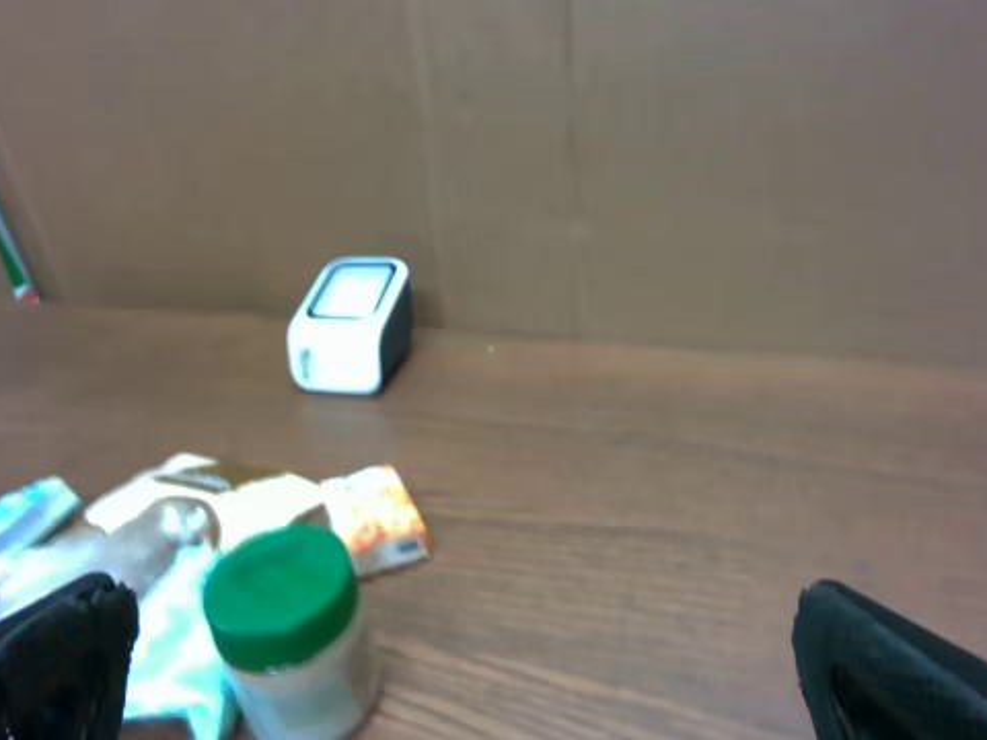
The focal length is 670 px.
Starting from the current fingertip position, how should the arm move in the gripper frame to reach the green-lidded jar at <284, 613> (mm)? Digits only. Positive means right and up and forward. Answer: (-80, -136, +135)
